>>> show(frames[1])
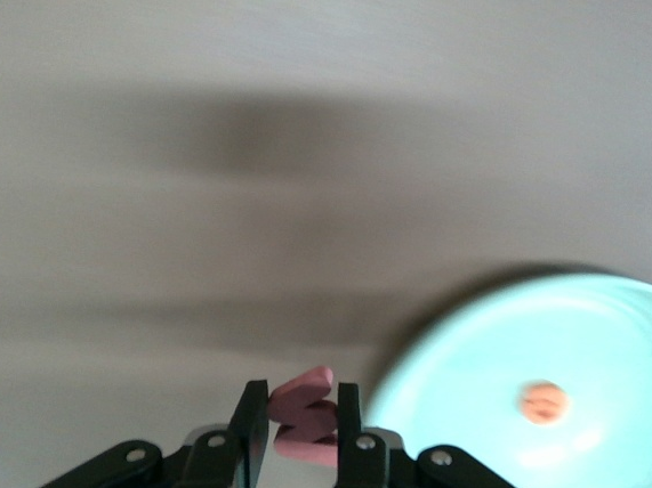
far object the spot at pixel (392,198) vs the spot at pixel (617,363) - the spot at pixel (617,363)
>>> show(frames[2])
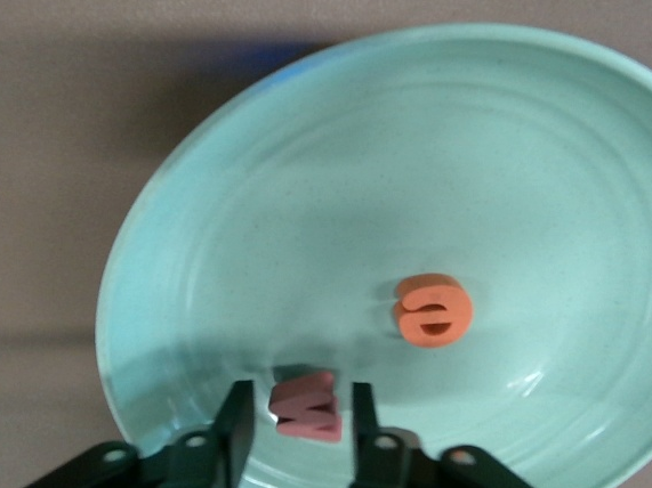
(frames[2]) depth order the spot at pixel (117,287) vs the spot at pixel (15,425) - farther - the spot at pixel (15,425)
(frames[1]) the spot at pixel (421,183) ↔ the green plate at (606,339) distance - 5.4 inches
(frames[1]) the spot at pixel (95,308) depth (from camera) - 8.6 inches
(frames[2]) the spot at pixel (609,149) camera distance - 5.0 inches
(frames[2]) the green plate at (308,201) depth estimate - 5.3 inches
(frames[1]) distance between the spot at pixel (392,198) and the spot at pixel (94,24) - 5.6 inches
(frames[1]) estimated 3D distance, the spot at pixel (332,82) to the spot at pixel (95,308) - 6.2 inches
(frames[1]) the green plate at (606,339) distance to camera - 9.3 inches
